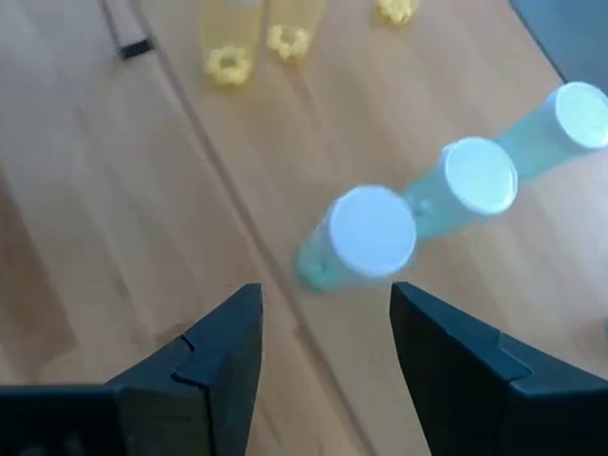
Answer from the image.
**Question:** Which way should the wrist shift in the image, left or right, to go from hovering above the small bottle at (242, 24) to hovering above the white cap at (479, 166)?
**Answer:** right

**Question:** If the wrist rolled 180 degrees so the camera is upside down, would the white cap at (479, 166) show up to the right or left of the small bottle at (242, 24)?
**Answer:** left

